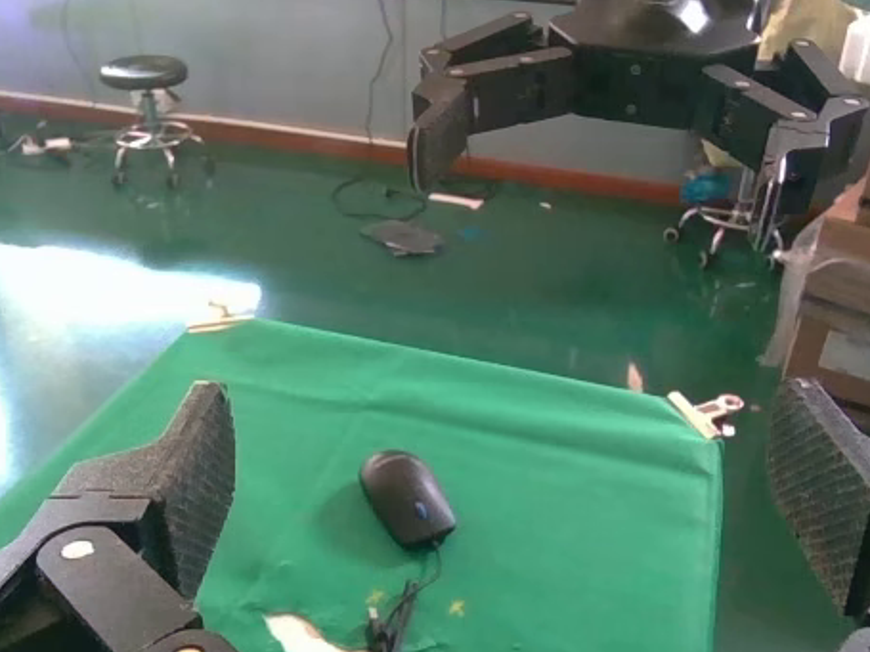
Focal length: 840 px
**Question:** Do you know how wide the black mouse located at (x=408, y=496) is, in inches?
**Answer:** 2.3in

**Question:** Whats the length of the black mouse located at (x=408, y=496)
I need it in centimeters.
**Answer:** 9.1cm

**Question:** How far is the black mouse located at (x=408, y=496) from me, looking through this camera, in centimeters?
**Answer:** 67.5cm

